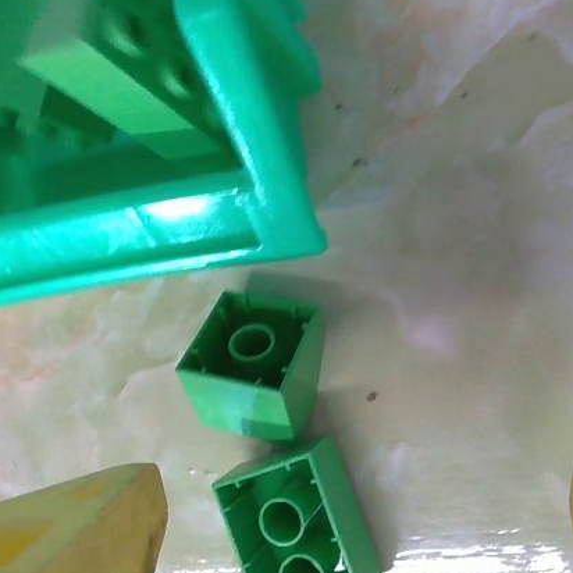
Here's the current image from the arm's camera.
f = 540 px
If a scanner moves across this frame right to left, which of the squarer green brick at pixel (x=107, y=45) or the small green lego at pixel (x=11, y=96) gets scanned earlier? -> the squarer green brick
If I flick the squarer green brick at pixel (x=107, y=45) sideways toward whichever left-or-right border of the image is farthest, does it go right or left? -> right
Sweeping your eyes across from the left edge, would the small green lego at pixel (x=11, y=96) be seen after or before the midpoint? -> before
